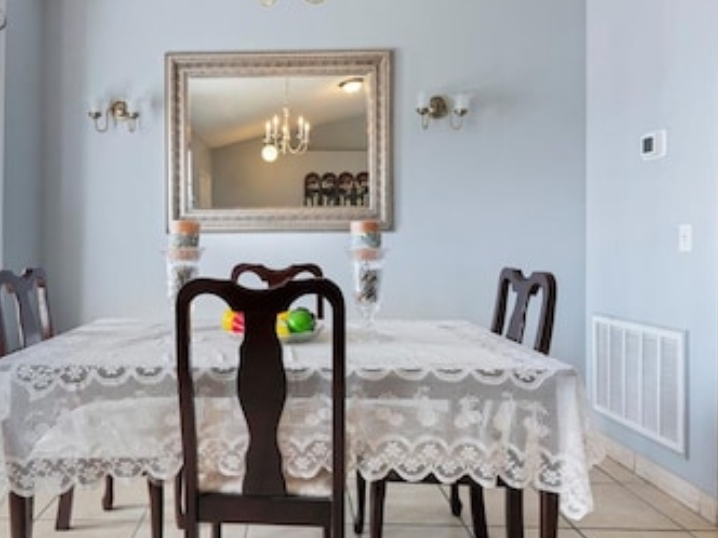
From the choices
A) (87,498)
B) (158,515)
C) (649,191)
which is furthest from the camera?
(649,191)

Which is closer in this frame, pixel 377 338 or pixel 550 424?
pixel 550 424

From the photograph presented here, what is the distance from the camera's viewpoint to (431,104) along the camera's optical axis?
3.46 m

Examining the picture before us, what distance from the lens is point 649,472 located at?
3.09 m

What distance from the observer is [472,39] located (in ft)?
11.5

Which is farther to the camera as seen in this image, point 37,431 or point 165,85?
point 165,85

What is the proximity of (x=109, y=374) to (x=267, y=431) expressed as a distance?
1.44 ft

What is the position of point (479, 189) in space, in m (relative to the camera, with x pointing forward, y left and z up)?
(3.56, -0.65, 0.46)

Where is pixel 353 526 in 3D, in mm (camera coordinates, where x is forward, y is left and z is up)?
(2463, 40, -1019)

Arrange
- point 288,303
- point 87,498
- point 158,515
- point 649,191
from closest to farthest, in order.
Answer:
point 288,303 → point 158,515 → point 87,498 → point 649,191

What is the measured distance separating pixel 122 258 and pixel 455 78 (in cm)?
217

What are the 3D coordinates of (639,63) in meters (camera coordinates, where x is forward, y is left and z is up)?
(3.14, -1.33, 1.01)

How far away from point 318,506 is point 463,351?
24.6 inches

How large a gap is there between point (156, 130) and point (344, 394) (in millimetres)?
2451

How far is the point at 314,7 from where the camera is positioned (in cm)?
340

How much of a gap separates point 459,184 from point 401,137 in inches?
16.9

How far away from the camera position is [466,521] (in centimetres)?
259

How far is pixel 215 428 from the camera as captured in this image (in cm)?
160

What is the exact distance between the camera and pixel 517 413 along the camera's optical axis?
167 cm

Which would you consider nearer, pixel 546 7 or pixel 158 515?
pixel 158 515

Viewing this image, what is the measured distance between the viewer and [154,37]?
3.32 metres

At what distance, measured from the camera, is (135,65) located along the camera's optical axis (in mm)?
3332

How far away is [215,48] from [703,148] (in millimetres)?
2445
